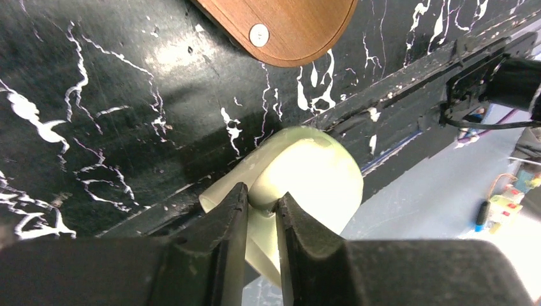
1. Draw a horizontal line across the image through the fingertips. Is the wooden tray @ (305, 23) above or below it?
above
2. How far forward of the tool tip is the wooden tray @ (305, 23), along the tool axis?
about 8.2 centimetres
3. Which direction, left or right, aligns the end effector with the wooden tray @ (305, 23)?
right
